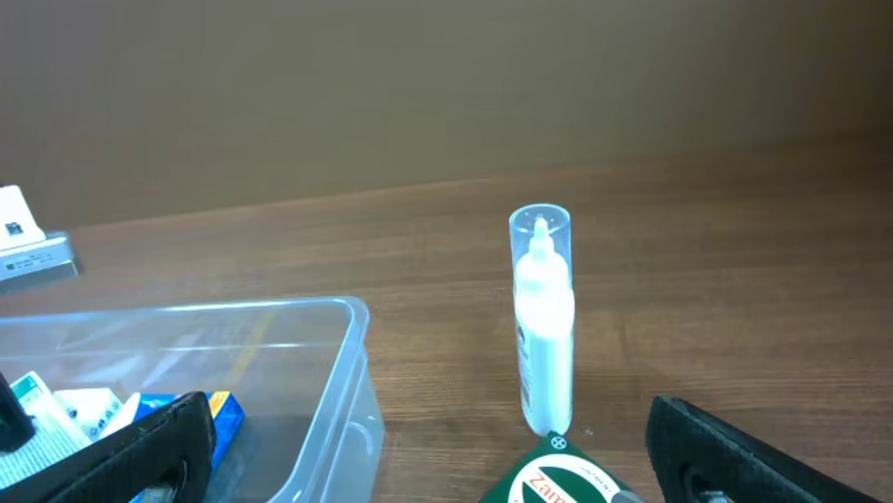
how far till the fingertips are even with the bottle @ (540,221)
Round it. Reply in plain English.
5 inches.

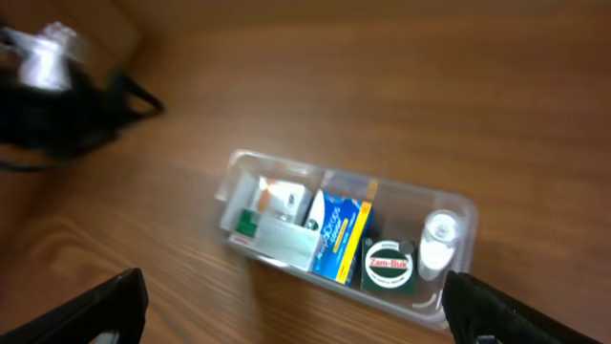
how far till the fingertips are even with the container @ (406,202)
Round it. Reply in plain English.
12 inches.

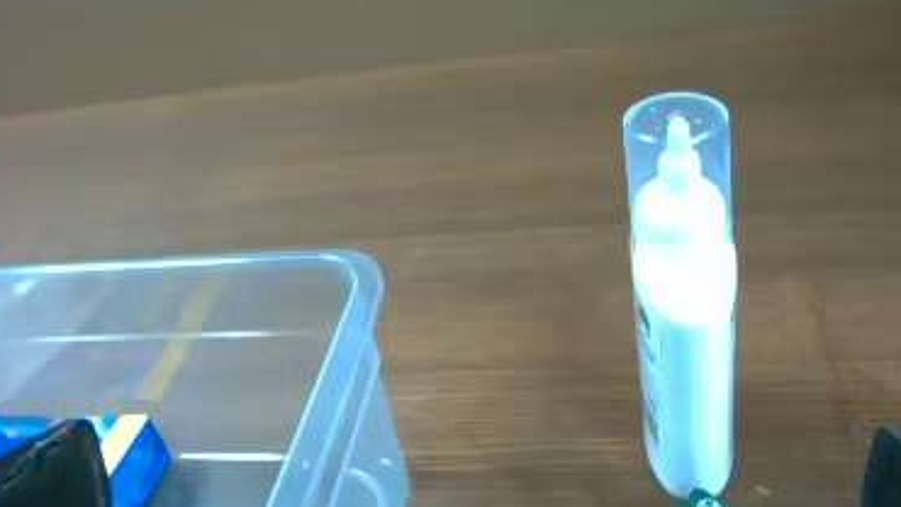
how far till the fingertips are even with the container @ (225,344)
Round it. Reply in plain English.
7 inches.

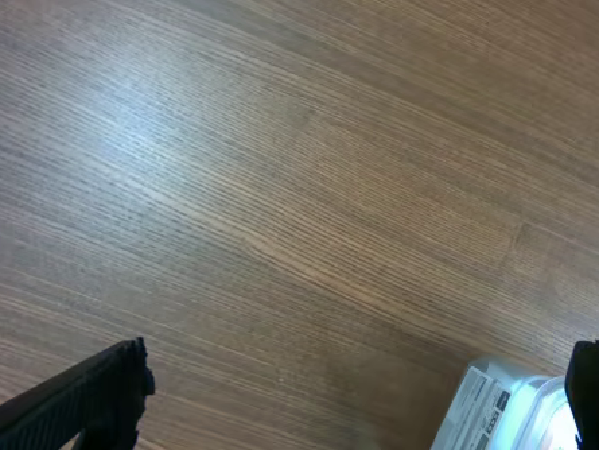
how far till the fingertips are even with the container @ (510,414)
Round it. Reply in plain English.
3 inches.

